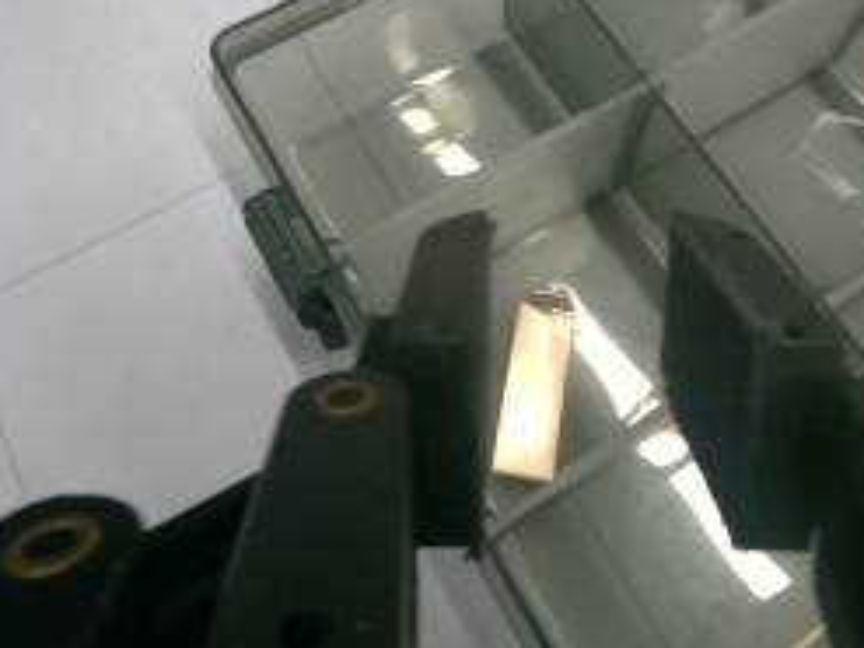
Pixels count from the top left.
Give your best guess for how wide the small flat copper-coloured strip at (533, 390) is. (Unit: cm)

That'd be about 1.2 centimetres.

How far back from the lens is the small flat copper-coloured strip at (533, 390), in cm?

It's roughly 14.9 centimetres from the lens.

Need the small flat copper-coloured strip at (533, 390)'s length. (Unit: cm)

3.7 centimetres.

